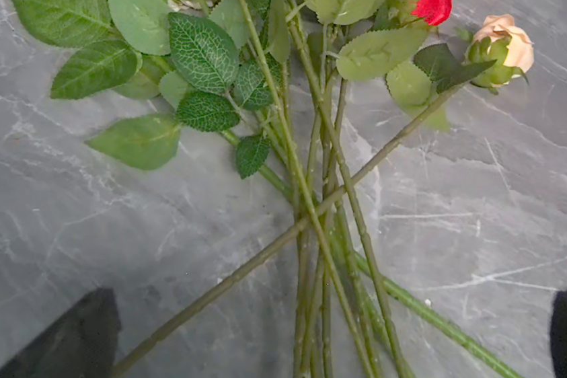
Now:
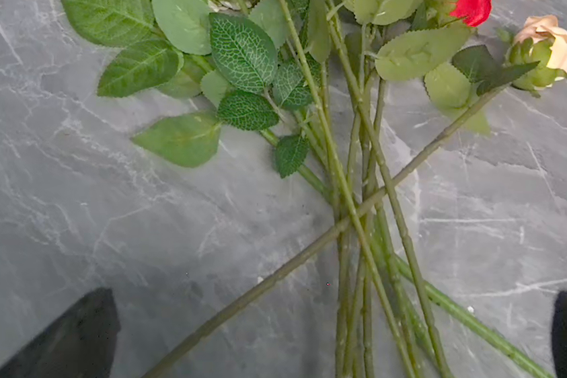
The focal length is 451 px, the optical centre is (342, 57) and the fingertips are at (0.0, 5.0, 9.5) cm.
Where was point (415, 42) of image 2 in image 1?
[375, 42]
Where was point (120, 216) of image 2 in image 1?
[75, 222]
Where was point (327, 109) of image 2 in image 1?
[288, 109]
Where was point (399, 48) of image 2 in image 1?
[359, 48]
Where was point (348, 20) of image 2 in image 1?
[310, 19]
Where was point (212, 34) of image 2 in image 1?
[172, 34]
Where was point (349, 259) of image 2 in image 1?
[308, 257]
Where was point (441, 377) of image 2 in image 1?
[397, 369]
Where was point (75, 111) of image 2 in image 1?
[27, 114]
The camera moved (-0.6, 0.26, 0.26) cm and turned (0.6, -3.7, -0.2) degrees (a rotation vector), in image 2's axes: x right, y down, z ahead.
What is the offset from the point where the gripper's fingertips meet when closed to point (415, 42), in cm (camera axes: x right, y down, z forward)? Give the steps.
In image 1: (375, 42)
Lens distortion: small
Corrected for the turn = (375, 42) rotated by (-0.6, 3.7, 0.2) degrees = (404, 47)
Parallax in x = 404 − 415 = -11 px
Pixels from centre = 404 − 342 = 62 px
Depth = (focal length × move right − pixels from centre × move ahead) ÷ parallax = (451 × (-0.6) − 62 × 0.26) ÷ (-11) = (-270.6 − 16.12) ÷ (-11) = -286.72 ÷ (-11) = 26.1 cm
Right of the camera = (x − centre x) × depth ÷ focal length = (415 − 342) × 26.1 ÷ 451 = 4.2 cm
Down from the camera = (y − centre y) × depth ÷ focal length = (42 − 57) × 26.1 ÷ 451 = -0.9 cm
Offset = (right, down, depth) − fingertips = (4.2, -0.9, 26.1) − (0.0, 5.0, 9.5) = (4.2, -5.9, 16.6) cm
Between the fingers? no
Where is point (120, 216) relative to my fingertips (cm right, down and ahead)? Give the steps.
In image 1: (75, 222)
Lens distortion: small
Corrected for the turn = (75, 222) rotated by (-0.6, 3.7, 0.2) degrees = (111, 221)
Parallax in x = 111 − 120 = -9 px, too small to triangulate
Estimated depth ≈ 21.6 cm
Right of the camera ≈ -10.6 cm
Down from the camera ≈ 7.1 cm
Offset = (right, down, depth) − fingertips = (-10.6, 7.1, 21.6) − (0.0, 5.0, 9.5) = (-10.6, 2.1, 12.1) cm
Between the fingers? no
